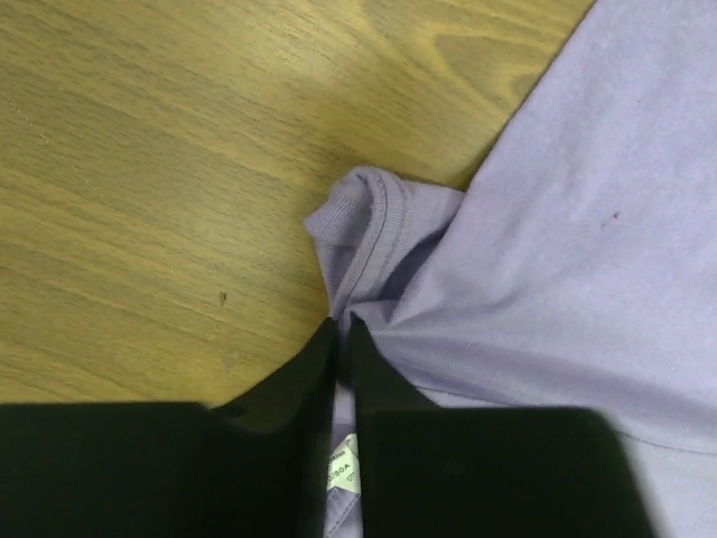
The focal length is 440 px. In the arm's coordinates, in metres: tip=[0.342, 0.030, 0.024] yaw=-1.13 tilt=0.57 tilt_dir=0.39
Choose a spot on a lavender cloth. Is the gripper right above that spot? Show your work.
Lavender cloth: pixel (556, 286)
Where the gripper would land: (344, 310)
Gap right in the picture ≈ 0.075 m
Gap up in the picture ≈ 0.010 m
Picture right, in the arm's axes = (cos(yaw), sin(yaw)) = (cos(-1.13), sin(-1.13)) = (0.427, -0.904)
Picture up, in the arm's axes = (-sin(yaw), cos(yaw)) = (0.904, 0.427)
Move = gap right × picture right + gap up × picture up = 0.075 × (0.427, -0.904) + 0.010 × (0.904, 0.427) = (0.041, -0.064) m
New position = tip + move = (0.342, 0.030) + (0.041, -0.064) = (0.383, -0.034) m
Distance to move = √(0.041² + (-0.064)²) = 0.076 m
Lined up (within 0.02 m)? 0.076 ≥ 0.02, so no
